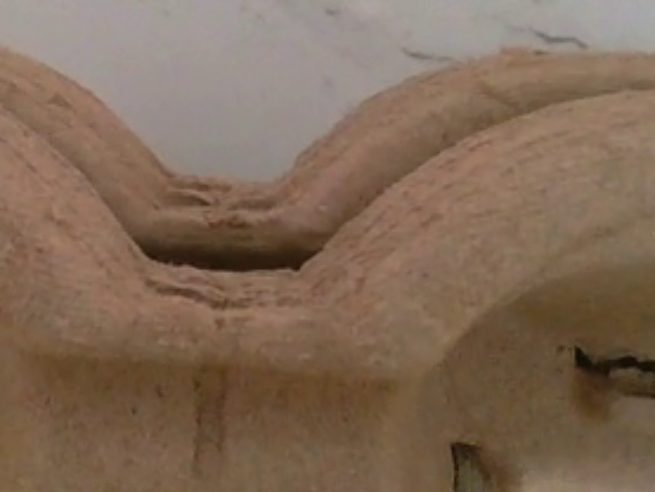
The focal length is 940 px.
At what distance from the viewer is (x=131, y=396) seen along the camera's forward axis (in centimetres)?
7.4

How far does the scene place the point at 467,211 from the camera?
7.4cm

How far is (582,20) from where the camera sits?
0.521ft

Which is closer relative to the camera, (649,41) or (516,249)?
(516,249)

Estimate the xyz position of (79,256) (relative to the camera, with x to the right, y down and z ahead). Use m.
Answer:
(-0.019, 0.001, 0.070)

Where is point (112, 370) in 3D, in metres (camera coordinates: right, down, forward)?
(-0.017, 0.010, 0.074)

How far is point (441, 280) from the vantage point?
7.4 centimetres

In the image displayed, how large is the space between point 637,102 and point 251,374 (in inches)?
1.49

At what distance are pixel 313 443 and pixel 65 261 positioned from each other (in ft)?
0.082

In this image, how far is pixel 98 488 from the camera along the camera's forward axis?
0.074 metres

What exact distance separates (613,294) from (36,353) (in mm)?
51

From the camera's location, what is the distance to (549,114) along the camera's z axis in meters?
0.080

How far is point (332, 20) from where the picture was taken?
0.509ft

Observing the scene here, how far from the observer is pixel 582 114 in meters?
0.079

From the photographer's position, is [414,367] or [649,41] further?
[649,41]

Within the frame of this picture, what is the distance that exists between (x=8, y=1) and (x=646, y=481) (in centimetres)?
11.7

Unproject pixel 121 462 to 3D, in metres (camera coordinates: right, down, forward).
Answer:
(-0.017, 0.017, 0.074)

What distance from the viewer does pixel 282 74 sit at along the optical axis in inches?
6.17

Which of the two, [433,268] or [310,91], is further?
[310,91]
